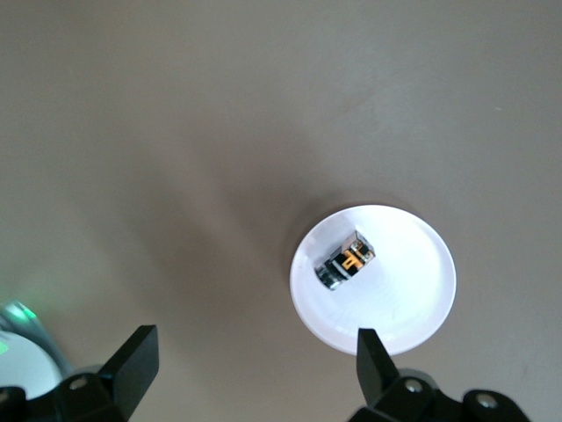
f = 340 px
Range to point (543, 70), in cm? 33.4 centimetres
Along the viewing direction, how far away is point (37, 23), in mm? 408 millimetres
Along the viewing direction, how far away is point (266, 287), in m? 0.434 metres
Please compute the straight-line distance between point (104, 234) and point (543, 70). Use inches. 21.3 inches
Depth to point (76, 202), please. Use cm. 45.3 centimetres
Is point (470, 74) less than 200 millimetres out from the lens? No
